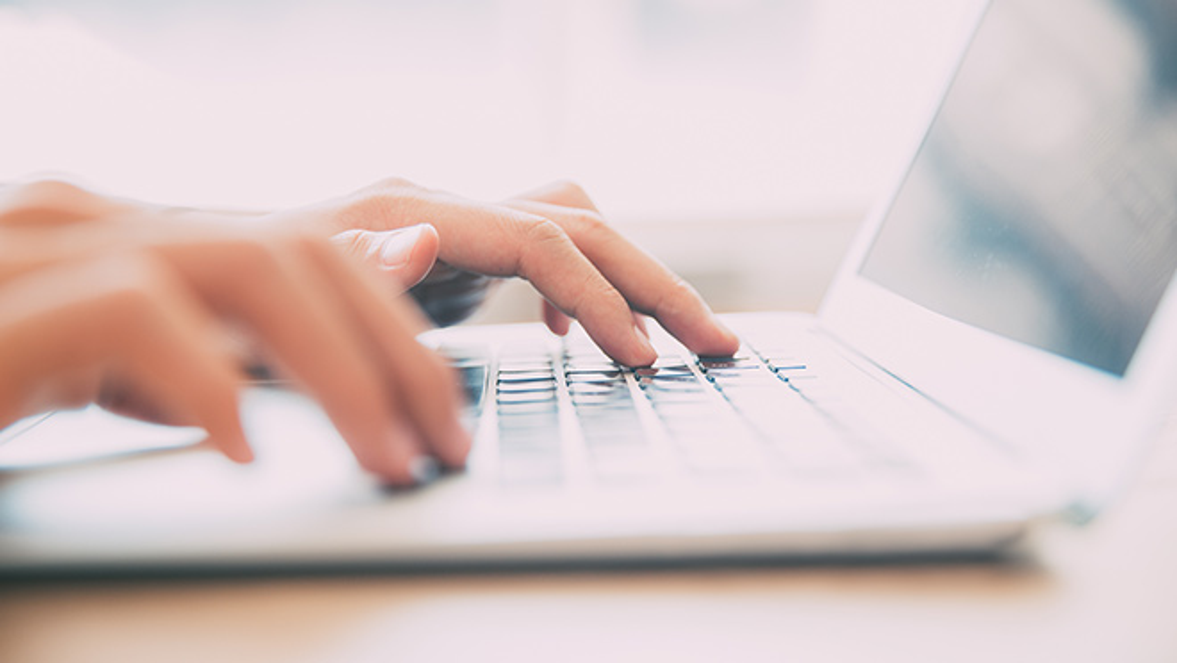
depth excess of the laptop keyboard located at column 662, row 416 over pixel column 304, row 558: 63 mm
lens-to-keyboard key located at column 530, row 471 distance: 198 mm
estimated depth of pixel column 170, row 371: 189 mm
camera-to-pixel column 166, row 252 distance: 201 mm
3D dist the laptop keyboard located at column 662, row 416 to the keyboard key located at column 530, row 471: 53 mm
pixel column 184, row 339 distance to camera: 188 mm
